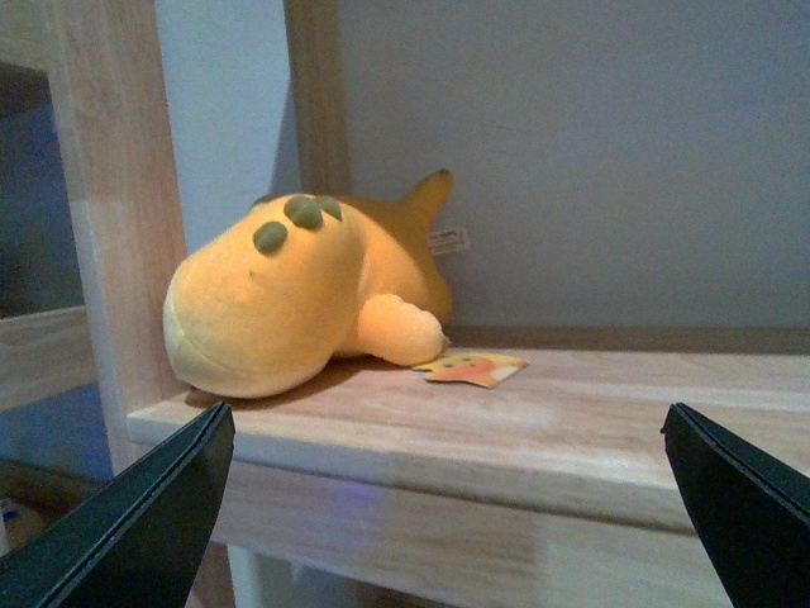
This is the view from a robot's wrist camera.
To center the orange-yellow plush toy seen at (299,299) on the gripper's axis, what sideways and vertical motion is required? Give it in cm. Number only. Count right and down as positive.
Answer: [-6.8, 6.7]
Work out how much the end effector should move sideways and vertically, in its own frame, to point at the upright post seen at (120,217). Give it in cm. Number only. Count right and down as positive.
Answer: [-18.0, 3.3]
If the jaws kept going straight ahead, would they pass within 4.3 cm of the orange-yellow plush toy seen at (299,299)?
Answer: No
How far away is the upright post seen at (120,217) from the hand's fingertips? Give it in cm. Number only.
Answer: 28.0
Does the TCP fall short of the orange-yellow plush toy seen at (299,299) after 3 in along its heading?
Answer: Yes
